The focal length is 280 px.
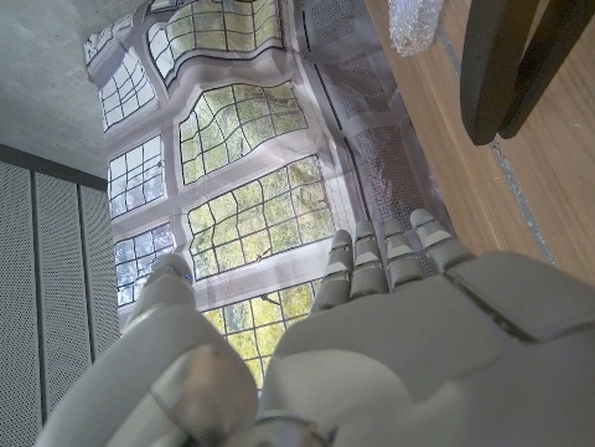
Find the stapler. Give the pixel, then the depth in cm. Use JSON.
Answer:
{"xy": [511, 62], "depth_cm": 16.4}

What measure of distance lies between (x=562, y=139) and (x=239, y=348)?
56.7 centimetres

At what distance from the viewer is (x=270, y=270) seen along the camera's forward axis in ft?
1.843

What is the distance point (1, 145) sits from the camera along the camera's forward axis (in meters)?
1.261

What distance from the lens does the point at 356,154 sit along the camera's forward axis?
0.549 meters

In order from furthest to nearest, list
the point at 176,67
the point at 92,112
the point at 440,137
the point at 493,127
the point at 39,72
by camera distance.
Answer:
the point at 92,112 > the point at 39,72 > the point at 176,67 > the point at 440,137 > the point at 493,127

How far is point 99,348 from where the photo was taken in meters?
1.281

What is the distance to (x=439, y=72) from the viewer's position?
36.4 centimetres

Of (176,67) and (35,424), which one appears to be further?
(35,424)

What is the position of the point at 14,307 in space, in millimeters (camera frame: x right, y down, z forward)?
(-1041, 287, 1102)

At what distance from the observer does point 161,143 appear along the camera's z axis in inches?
30.01

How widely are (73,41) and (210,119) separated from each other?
2.165 feet

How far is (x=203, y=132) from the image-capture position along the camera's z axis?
0.696 metres

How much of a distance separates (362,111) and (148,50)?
2.043 feet

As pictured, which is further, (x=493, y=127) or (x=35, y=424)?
(x=35, y=424)

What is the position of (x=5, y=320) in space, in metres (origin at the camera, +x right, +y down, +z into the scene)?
(-1.040, 0.323, 1.070)

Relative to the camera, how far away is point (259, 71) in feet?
2.277

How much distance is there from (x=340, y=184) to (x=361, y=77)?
0.835 ft
